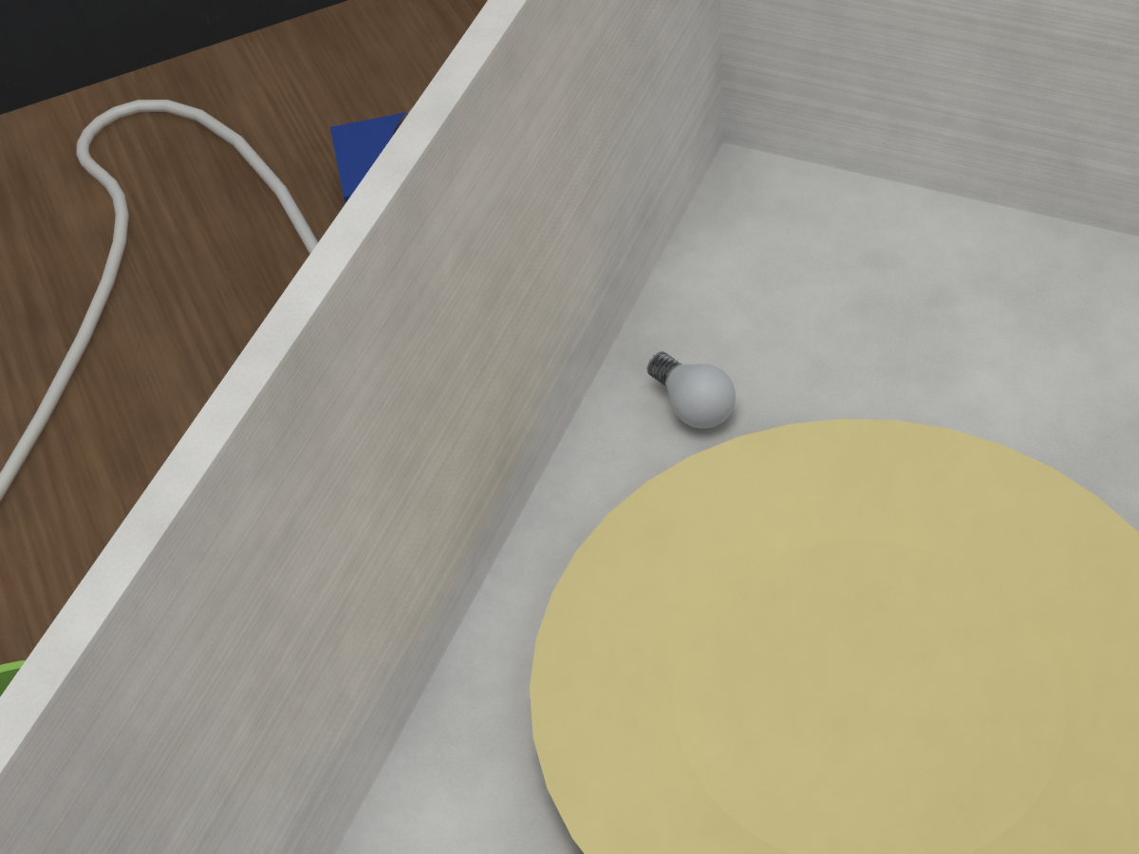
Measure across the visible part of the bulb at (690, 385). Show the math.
Real size ≈ 2.2 cm
Edges: (672, 404), (711, 365)
Size in the image = √((711 - 672)² + (404 - 365)²) = 55 px
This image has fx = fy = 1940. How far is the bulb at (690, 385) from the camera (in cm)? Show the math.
Depth = focal length × real size / size in the image = 1940 × 2.2 / 55 = 77.6 cm
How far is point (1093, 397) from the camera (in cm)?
80.4
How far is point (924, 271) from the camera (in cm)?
85.8
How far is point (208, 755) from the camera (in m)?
0.58
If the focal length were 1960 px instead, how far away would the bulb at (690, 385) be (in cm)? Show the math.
Depth = focal length × real size / size in the image = 1960 × 2.2 / 55 = 78.4 cm
